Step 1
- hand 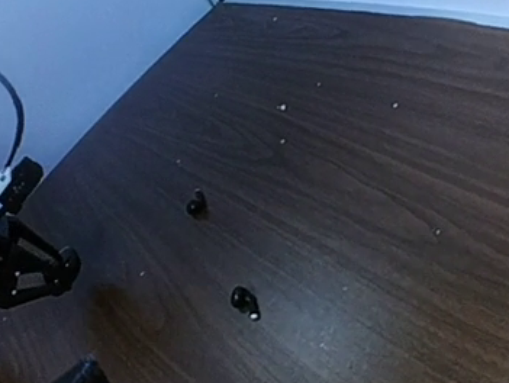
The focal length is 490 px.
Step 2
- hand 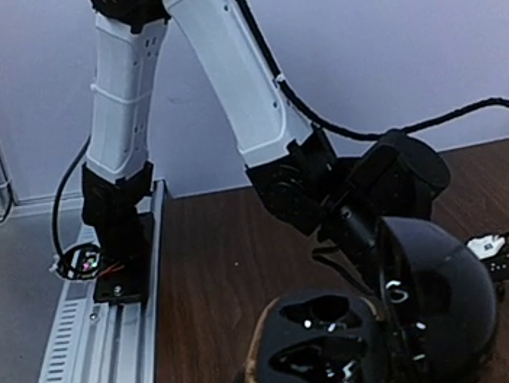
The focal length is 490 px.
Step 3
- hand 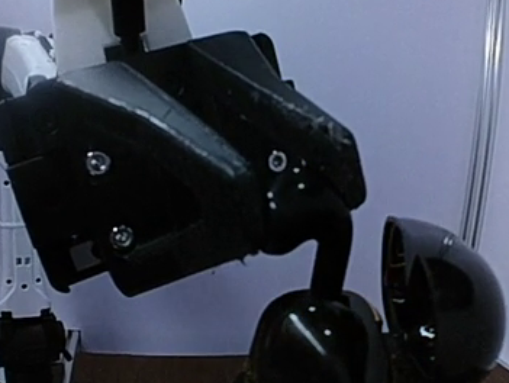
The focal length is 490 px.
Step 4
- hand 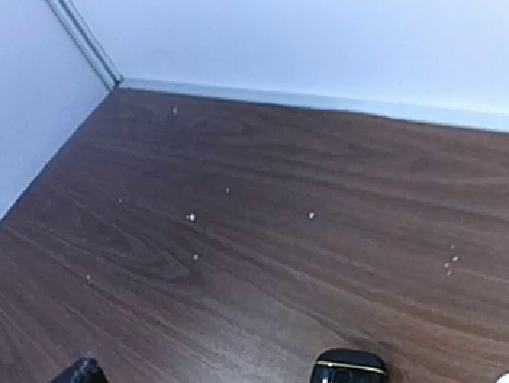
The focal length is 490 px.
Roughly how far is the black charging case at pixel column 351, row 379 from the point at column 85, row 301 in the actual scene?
Around 31.8 centimeters
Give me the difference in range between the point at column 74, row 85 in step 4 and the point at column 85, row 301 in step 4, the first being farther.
Around 31.1 centimeters
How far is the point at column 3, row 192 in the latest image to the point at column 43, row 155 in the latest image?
Around 9.8 centimeters
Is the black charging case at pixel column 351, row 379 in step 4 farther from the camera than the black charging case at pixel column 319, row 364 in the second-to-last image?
Yep
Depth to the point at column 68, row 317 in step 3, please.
Around 76.6 centimeters
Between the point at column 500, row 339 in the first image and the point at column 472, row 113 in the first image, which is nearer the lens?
The point at column 500, row 339 in the first image
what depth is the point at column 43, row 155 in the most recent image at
Around 80.8 centimeters
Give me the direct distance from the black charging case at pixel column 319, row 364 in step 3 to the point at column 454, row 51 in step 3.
Around 88.7 centimeters
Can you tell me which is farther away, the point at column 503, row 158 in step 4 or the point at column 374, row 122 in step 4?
The point at column 374, row 122 in step 4
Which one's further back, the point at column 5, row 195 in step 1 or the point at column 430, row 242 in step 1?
The point at column 5, row 195 in step 1
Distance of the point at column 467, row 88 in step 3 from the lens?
Around 85.6 centimeters
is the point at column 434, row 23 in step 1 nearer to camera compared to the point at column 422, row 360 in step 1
Nope
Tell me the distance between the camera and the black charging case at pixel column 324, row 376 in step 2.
Around 7.0 centimeters
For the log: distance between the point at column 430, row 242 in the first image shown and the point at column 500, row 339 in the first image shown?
Around 9.5 centimeters
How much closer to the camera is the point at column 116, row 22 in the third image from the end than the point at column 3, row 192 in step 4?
31.6 centimeters
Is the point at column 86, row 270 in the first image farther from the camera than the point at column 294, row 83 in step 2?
Nope
